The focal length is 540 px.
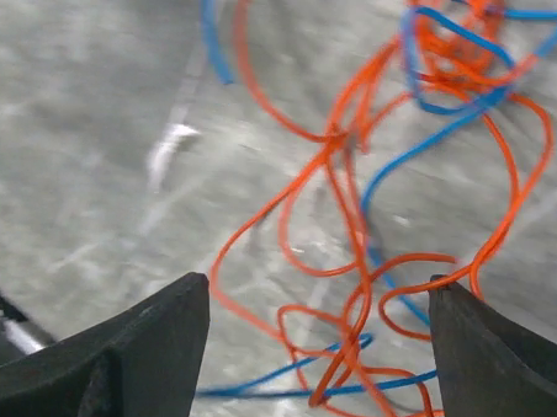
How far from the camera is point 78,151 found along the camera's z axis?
0.24m

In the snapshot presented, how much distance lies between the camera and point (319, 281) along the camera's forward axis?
0.629 feet

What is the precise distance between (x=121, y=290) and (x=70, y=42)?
0.345 feet

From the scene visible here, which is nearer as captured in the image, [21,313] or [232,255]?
[232,255]

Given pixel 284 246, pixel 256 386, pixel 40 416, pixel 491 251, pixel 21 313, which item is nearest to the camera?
pixel 40 416

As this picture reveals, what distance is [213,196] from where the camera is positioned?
0.21 meters

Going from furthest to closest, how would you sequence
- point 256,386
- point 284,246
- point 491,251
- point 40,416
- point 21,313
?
1. point 21,313
2. point 256,386
3. point 284,246
4. point 491,251
5. point 40,416

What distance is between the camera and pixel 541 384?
0.07 m

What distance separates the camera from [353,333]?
0.19 metres

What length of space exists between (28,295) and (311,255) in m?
0.16

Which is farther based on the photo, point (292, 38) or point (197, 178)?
point (197, 178)

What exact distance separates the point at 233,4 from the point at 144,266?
0.11m

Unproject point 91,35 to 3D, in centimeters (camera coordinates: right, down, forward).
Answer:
(-7.2, -6.8, 21.8)

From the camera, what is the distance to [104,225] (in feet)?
0.78

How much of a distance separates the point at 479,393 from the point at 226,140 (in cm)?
13.4

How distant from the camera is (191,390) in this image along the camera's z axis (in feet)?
0.44

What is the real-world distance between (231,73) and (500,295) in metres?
0.12

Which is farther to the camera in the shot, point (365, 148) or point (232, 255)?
point (232, 255)

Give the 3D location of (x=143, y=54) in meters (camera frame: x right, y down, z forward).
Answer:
(-0.050, -0.058, 0.208)

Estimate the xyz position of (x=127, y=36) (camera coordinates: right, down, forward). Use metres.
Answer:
(-0.056, -0.065, 0.210)

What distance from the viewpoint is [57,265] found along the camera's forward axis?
258 mm

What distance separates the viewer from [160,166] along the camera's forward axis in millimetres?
216

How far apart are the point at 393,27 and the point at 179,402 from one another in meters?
0.12
